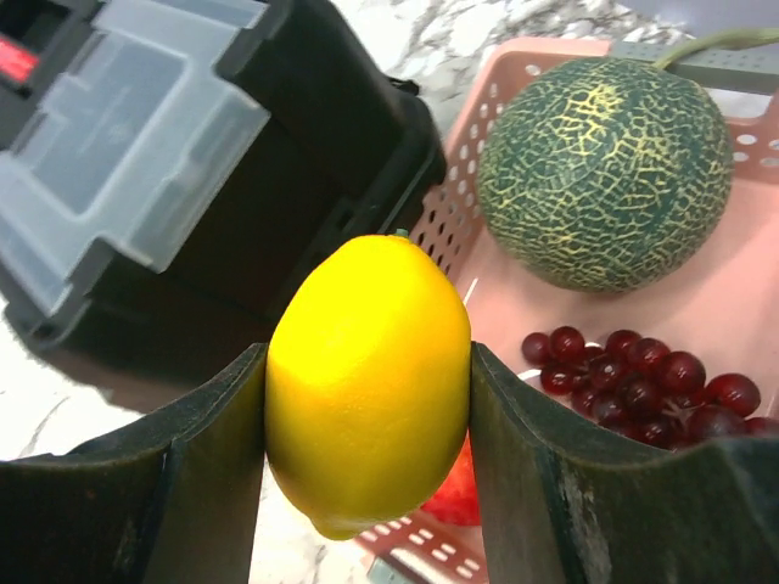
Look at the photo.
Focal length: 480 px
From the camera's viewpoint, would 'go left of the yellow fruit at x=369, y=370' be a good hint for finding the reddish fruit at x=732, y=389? No.
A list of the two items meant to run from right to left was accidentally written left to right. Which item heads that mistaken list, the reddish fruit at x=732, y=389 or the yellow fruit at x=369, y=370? The yellow fruit.
